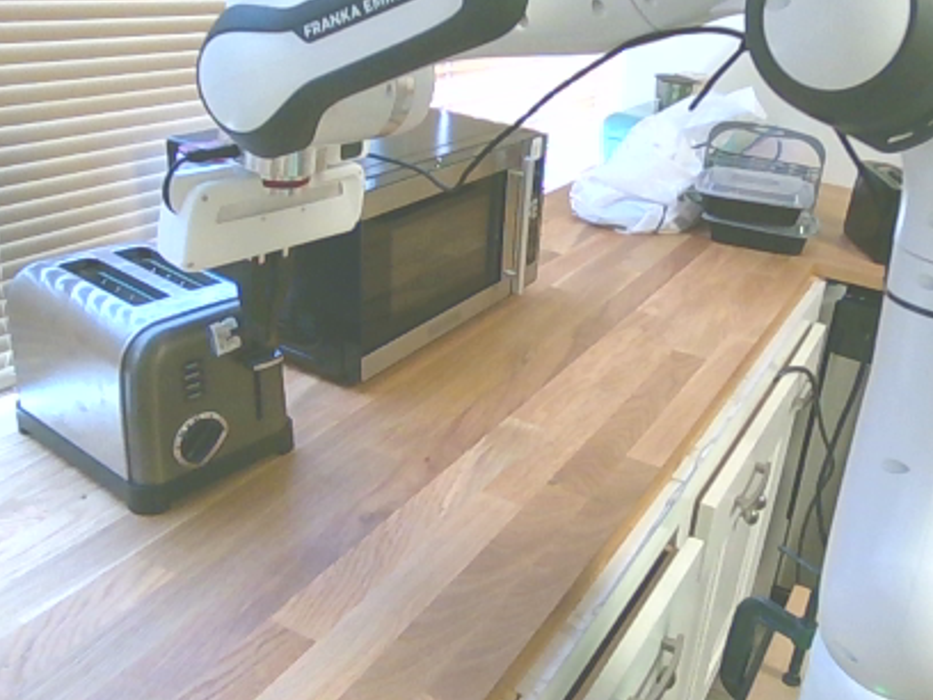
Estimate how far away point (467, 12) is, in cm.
52.6
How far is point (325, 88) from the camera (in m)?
0.576
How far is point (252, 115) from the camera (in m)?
0.596
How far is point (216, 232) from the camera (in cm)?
73.4
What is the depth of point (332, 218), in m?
0.844
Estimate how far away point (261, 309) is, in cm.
82.7
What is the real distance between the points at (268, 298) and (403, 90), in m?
0.262
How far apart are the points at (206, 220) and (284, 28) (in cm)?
21.1
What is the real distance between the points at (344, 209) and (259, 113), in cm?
26.0
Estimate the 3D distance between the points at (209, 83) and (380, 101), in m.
0.116
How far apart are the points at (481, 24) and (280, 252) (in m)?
0.372
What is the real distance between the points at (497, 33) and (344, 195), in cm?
35.6
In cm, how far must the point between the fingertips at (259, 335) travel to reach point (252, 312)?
3.2
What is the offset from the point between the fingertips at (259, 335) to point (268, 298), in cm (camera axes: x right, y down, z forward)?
1.8, -3.3, -2.7
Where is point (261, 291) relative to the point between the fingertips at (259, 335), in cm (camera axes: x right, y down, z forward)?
1.6, -3.8, -3.8
